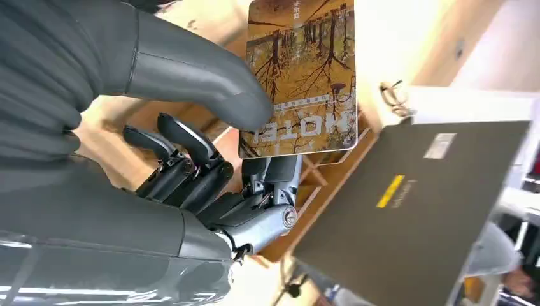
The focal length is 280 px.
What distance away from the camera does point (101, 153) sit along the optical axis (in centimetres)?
26.5

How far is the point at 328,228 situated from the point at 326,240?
2.4 cm

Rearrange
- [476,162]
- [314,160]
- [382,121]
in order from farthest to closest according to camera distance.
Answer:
[382,121] > [476,162] > [314,160]

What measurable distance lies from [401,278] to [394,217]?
4.06 inches

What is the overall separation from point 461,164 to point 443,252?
0.18 metres

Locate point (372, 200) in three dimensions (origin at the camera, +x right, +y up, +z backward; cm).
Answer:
(18.3, -8.1, -49.2)

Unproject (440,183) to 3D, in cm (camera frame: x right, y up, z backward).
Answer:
(27.7, -4.7, -44.4)

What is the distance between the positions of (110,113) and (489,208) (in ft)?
1.55

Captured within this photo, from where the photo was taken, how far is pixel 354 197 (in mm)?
525

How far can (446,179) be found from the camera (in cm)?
44.5

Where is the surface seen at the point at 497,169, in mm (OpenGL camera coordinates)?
(342, -22, -411)

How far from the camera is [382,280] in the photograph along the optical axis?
37.4cm

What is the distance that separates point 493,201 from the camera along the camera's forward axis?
1.217 ft

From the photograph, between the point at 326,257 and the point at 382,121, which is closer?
the point at 326,257

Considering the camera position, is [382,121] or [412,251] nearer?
[412,251]

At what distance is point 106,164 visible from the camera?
0.27 meters

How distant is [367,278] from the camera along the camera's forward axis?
0.39 metres

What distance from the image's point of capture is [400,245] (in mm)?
395

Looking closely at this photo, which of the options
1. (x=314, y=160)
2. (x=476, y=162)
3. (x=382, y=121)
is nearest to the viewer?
(x=314, y=160)

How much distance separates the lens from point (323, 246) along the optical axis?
483 millimetres

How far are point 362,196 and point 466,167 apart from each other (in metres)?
0.17

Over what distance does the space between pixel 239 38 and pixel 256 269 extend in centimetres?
35.6
